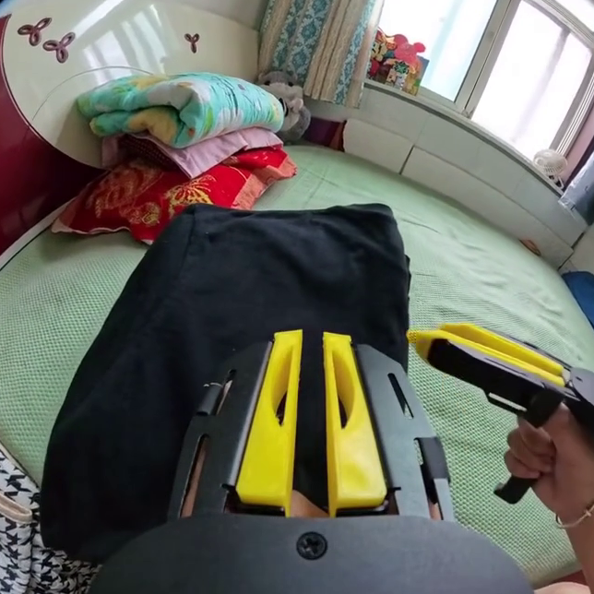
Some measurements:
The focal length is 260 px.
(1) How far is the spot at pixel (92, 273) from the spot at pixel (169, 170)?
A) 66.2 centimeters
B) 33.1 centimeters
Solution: B
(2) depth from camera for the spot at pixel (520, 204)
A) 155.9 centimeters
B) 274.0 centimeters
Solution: A
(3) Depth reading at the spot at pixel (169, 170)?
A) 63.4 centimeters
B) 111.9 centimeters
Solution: A
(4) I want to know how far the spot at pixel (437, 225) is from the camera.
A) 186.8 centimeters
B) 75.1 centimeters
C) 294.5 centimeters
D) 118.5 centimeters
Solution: D
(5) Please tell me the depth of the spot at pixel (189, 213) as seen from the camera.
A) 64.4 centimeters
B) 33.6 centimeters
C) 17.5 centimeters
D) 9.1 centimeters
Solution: B
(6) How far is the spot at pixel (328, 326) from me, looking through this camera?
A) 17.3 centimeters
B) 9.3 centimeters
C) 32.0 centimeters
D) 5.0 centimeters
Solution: C
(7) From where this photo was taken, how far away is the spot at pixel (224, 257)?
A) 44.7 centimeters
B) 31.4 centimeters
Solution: B
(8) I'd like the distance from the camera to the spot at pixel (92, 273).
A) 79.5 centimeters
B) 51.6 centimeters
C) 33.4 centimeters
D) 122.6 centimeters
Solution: B
